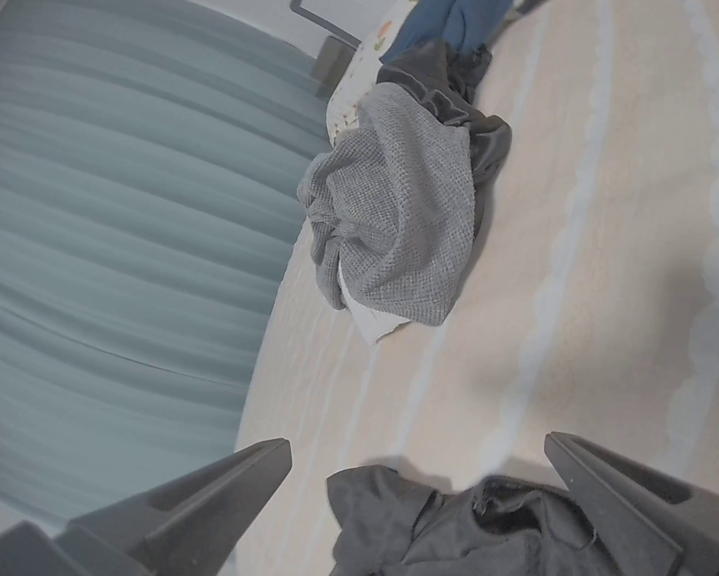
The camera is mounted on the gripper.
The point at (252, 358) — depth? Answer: The point at (252, 358) sits about 1405 millimeters away.
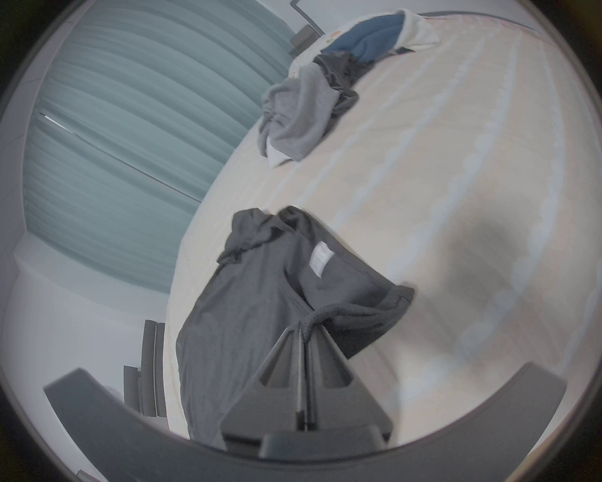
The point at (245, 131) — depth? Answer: The point at (245, 131) sits about 1159 millimeters away.
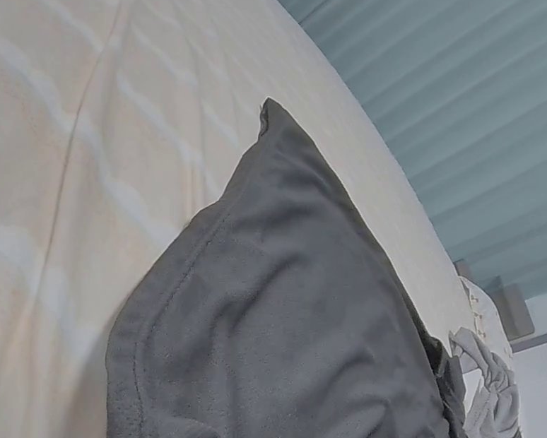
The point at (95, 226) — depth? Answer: The point at (95, 226) sits about 147 millimeters away.
